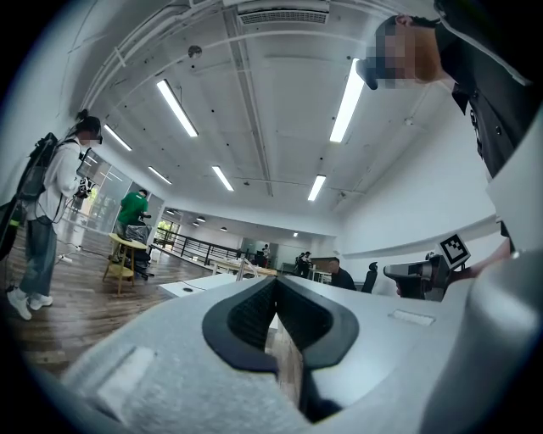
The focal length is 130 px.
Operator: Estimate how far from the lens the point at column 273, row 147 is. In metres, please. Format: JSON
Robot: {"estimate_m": 2.88}
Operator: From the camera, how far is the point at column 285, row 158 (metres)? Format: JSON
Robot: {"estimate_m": 3.14}
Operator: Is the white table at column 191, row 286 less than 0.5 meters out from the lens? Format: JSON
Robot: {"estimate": false}
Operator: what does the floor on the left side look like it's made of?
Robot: it looks like it's made of dark wood planks.
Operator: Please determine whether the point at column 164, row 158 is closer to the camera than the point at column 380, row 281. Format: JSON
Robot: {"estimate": false}
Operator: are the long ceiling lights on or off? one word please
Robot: on
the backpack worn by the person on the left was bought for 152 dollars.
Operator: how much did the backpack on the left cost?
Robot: it cost 152 dollars.
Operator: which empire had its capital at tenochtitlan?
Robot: tenochtitlan was the capital of the aztec empire.
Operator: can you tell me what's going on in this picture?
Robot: it's a fisheye view from a gripper over a pale tabletop in a big white room with strip lights, with a person in a dark top leaning in close on the right and other people further back.
